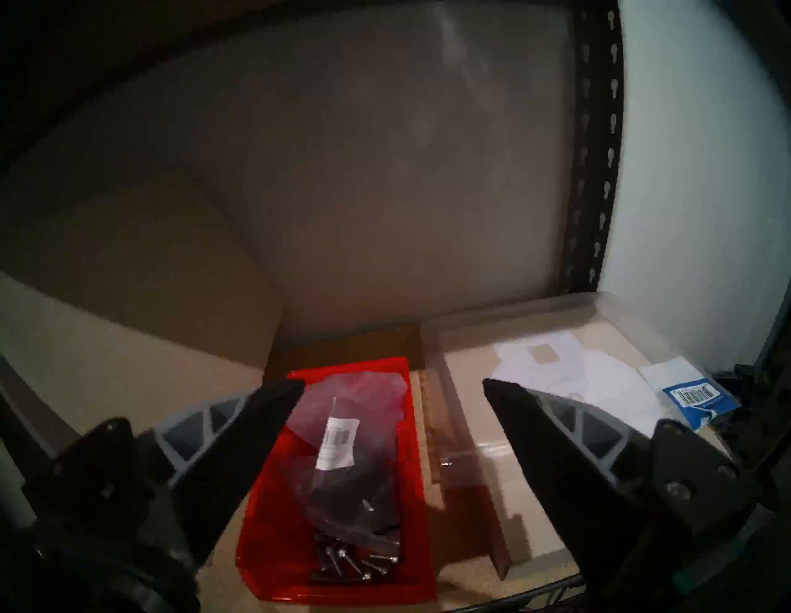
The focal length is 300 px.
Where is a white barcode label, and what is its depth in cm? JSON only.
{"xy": [336, 454], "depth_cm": 17.4}
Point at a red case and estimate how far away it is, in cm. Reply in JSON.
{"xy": [276, 547], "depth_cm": 15.8}
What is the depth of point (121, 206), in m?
0.170
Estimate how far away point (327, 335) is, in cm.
42.5
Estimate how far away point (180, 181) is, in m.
0.249
